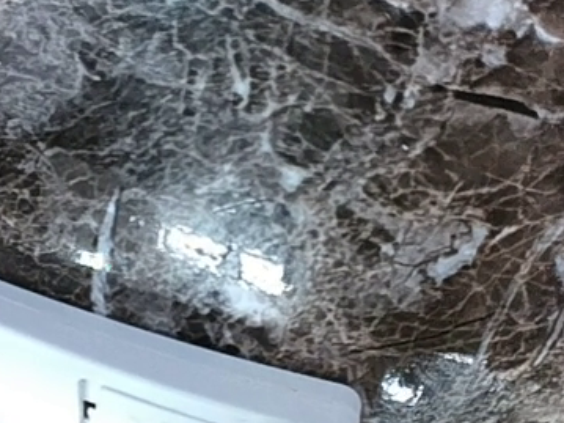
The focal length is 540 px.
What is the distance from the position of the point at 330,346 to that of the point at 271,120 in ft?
0.169

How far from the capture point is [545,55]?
0.092m

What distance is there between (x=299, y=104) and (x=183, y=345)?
0.198ft

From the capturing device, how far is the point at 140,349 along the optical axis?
0.116 m

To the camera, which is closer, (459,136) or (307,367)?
(459,136)

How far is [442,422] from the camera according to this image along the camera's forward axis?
0.384 ft

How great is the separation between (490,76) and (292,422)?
0.077m

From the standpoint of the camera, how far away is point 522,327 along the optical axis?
10.7cm

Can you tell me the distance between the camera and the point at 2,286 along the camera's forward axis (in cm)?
12.6

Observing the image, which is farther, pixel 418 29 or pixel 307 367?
pixel 307 367

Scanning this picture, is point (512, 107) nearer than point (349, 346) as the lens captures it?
Yes

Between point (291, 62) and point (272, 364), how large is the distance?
68 mm

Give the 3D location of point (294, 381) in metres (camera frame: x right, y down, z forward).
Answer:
(0.003, 0.037, 0.114)

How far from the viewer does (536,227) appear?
0.331ft

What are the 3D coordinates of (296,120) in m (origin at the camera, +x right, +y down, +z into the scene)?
(0.003, -0.018, 0.106)

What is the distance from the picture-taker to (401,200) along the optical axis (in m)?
0.106

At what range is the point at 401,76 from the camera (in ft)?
0.326

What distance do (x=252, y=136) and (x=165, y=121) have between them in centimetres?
1.9

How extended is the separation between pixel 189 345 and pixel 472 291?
0.211 ft

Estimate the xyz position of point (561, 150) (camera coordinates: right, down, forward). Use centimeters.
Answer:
(5.5, -1.1, 9.6)

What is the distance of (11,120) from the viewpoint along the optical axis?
0.397ft
